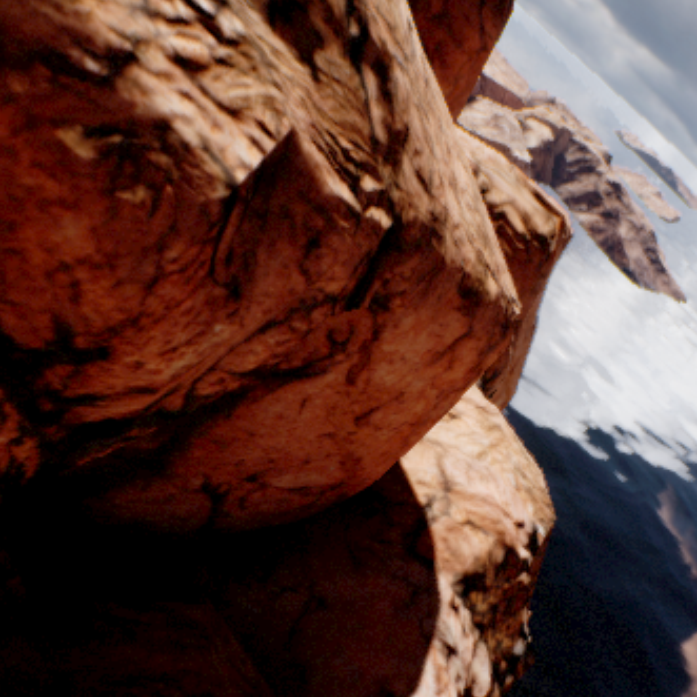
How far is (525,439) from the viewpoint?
6020 cm

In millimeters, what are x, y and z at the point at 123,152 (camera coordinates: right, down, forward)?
(-2364, -2005, 8151)

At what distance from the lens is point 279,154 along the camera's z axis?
10.1m

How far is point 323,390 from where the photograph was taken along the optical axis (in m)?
14.8

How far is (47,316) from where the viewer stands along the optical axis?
8.59 meters

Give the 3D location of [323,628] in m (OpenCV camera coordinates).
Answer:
(-0.66, 7.67, 17.48)

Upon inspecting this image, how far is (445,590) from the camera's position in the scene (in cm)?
1903

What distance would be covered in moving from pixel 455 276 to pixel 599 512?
164 ft

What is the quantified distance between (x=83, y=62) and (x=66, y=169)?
116 cm

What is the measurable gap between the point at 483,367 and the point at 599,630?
36498mm

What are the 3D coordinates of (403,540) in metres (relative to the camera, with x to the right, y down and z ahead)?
(1.73, 5.95, 19.97)

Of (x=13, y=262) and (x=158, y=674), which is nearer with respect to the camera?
(x=13, y=262)

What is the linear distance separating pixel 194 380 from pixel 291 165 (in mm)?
3558

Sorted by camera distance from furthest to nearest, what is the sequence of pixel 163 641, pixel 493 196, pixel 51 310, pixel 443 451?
pixel 493 196
pixel 443 451
pixel 163 641
pixel 51 310

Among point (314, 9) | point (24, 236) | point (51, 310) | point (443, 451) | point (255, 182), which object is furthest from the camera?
point (443, 451)

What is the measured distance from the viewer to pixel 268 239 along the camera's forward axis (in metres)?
10.3

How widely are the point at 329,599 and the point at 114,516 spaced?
607 cm

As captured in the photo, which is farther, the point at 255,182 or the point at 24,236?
the point at 255,182

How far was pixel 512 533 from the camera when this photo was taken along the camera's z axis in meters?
21.2

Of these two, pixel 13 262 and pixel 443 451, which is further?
pixel 443 451

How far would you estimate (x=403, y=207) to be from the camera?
13009 mm

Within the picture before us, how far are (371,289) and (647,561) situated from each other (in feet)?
178

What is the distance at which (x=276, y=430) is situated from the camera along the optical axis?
15108 millimetres
